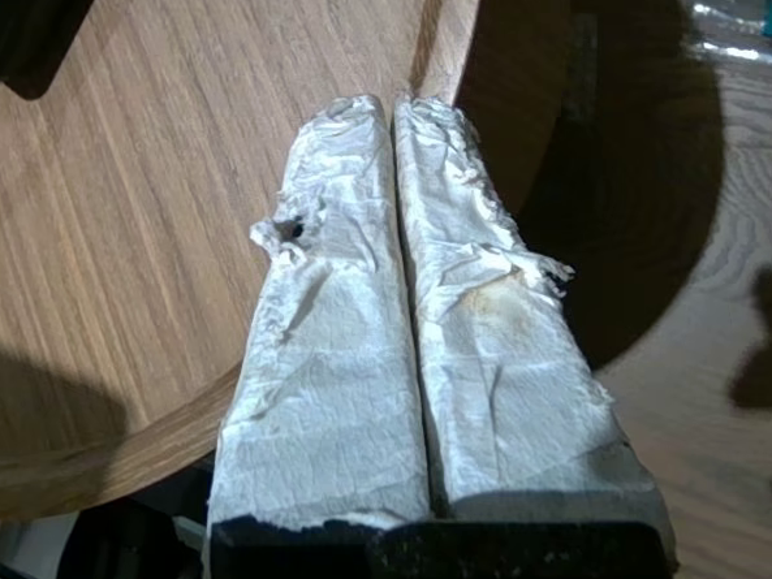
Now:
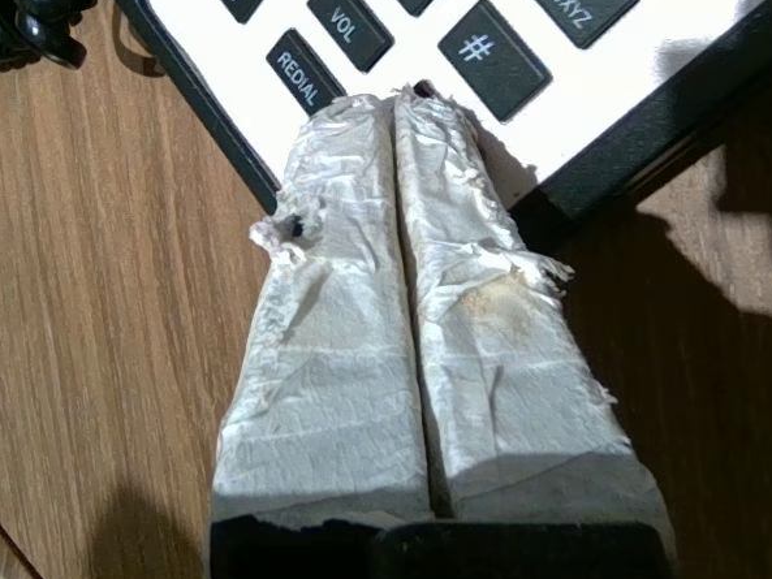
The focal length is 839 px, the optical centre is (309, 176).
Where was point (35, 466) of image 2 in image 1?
out of view
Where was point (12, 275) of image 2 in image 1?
out of view
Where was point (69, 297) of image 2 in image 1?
out of view
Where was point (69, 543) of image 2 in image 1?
out of view
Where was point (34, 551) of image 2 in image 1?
out of view
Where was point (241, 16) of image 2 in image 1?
out of view
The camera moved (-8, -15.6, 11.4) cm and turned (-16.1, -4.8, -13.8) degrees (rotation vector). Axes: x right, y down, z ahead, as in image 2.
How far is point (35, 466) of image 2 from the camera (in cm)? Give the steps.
Match in image 1: out of view, so can't triangulate
Estimated depth ≈ 23.7 cm
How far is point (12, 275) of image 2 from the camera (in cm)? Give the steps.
Match in image 1: out of view, so can't triangulate
Estimated depth ≈ 23.7 cm
